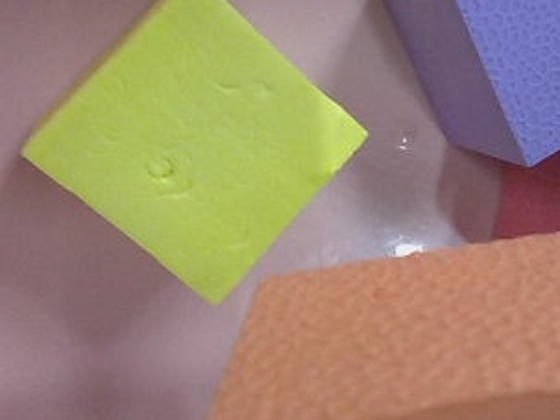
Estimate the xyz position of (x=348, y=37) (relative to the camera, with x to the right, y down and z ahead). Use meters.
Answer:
(0.023, -0.058, 0.286)

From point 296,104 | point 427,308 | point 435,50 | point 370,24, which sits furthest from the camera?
point 370,24

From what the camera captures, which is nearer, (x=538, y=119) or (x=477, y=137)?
(x=538, y=119)

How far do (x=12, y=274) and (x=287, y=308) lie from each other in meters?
0.187

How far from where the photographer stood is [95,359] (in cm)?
29.1

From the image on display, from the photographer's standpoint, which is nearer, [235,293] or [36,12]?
[36,12]

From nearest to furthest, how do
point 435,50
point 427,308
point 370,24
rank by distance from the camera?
point 427,308, point 435,50, point 370,24

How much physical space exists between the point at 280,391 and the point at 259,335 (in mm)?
13

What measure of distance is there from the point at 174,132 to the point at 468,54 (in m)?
0.086

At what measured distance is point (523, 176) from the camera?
293 mm

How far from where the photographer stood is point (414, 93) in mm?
295

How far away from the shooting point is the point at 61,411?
293mm

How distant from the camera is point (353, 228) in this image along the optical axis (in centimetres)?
30.0

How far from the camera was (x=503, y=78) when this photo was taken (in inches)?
9.25

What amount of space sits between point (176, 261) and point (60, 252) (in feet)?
0.224

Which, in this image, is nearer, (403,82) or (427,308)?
(427,308)

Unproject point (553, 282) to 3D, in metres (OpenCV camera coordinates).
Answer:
(0.033, 0.009, 0.102)

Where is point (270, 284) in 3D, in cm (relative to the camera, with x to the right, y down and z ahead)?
(-0.1, 1.0, 11.9)

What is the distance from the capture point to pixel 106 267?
0.285m

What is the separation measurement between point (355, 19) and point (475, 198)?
0.259 ft

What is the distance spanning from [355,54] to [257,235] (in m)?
0.088

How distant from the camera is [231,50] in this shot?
0.720ft

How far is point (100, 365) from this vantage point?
0.292 meters
